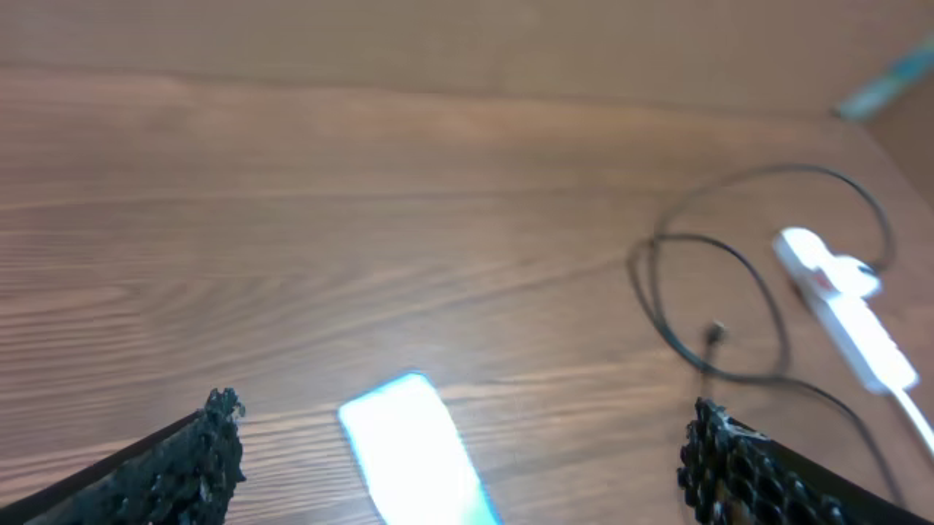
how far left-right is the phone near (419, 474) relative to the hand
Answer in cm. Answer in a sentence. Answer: The arm's lateral step to align the jaws with the phone near (419, 474) is 3.7 cm to the left.
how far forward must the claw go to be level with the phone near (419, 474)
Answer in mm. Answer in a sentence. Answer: In the gripper's forward direction, the gap from the tips to the phone near (419, 474) measures 186 mm.
